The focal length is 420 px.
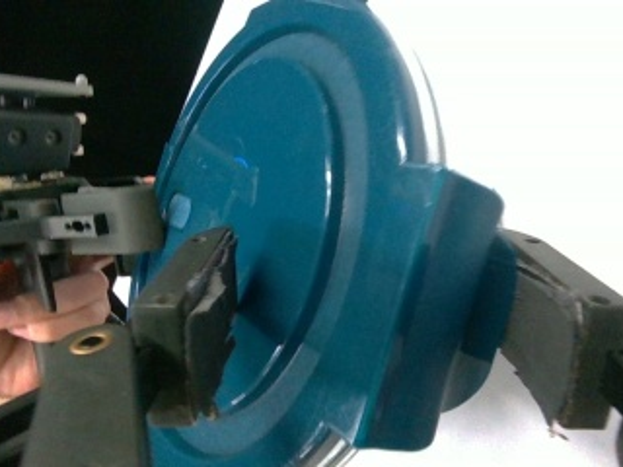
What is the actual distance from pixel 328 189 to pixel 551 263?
0.166 ft

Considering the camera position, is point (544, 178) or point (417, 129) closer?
point (417, 129)

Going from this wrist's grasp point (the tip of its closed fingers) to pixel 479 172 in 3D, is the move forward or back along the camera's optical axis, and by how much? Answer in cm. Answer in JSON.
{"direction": "forward", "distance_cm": 4.1}

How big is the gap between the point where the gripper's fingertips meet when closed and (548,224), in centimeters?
6.4

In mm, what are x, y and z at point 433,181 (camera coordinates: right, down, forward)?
(23, -10, 78)

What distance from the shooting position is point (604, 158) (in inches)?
4.78

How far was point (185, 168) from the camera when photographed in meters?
0.186

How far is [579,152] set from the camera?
0.127 metres

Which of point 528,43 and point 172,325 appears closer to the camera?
point 172,325

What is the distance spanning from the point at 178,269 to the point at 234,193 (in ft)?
0.196

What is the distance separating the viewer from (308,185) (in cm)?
11.0

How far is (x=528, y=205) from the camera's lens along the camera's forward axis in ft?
0.443

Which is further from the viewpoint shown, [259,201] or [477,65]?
[477,65]

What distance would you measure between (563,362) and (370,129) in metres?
0.061

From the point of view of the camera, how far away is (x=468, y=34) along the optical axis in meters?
0.175

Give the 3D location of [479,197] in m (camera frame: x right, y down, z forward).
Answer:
(0.033, -0.007, 0.082)

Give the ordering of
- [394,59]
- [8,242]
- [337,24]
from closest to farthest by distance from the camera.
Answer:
[394,59], [337,24], [8,242]

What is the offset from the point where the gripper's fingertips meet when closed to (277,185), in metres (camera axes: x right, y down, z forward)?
(-0.022, -0.020, 0.010)

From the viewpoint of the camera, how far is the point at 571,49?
0.138 metres

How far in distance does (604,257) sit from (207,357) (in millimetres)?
108

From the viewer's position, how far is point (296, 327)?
0.100 meters

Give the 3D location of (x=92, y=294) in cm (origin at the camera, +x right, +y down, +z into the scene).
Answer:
(-11.6, 3.3, 22.7)

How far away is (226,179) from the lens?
15.0 centimetres

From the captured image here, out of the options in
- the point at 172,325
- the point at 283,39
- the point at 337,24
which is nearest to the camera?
the point at 172,325

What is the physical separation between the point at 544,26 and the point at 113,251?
17.8cm

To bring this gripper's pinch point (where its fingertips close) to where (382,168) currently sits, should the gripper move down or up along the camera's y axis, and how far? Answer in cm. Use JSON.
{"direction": "up", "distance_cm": 2.0}
